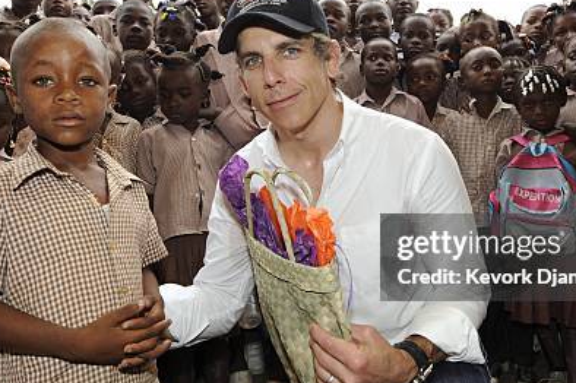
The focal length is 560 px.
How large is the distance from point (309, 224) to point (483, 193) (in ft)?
8.94

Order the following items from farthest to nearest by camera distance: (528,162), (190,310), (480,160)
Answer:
(480,160) > (528,162) > (190,310)

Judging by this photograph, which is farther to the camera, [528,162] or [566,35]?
[566,35]

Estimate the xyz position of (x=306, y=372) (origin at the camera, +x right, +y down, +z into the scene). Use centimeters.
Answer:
(5, 45, 144)

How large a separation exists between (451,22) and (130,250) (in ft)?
19.5

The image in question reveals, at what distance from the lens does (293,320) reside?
4.67 ft

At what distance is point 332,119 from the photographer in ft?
6.04

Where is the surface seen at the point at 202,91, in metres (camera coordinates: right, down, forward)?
(-0.50, -0.59, 3.26)

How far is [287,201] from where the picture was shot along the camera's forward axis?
1.75m

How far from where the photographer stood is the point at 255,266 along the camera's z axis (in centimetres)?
151

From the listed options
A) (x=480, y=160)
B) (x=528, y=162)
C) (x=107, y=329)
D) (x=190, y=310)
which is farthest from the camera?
(x=480, y=160)

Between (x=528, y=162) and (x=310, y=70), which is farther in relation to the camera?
(x=528, y=162)

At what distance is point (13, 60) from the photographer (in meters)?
1.66

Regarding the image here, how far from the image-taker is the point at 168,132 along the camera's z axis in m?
3.20

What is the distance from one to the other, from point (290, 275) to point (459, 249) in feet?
1.97

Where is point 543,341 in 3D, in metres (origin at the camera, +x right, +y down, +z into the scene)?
(1.50, 0.88, 3.32)

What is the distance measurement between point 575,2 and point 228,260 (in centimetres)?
388

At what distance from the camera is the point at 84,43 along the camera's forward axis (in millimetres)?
1650

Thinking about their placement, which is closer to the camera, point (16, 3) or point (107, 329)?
point (107, 329)

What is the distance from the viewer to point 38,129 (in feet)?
5.41

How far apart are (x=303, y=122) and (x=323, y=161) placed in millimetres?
154

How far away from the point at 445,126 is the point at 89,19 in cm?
331

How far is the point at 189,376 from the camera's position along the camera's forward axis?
3070 mm
